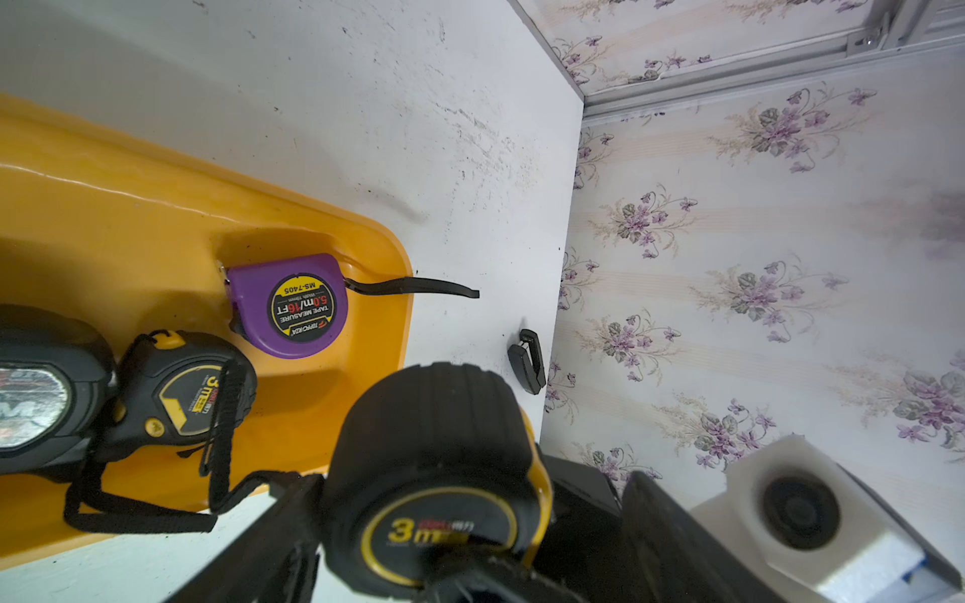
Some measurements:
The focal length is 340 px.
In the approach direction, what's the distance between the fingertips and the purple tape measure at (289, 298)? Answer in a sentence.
I'd say 14.0 cm.
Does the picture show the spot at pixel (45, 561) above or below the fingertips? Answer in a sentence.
The spot at pixel (45, 561) appears below the fingertips in the picture.
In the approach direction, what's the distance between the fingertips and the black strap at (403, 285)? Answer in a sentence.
I'd say 17.5 cm.
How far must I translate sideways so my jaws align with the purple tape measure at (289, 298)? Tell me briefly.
About 12.5 cm to the left, I think.
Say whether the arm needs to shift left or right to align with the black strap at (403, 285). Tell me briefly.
Should be left.
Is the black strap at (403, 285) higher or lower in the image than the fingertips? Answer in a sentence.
The black strap at (403, 285) is higher in the image.
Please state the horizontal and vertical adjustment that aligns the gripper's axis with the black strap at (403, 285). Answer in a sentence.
Go 5.6 cm to the left and 2.2 cm down.
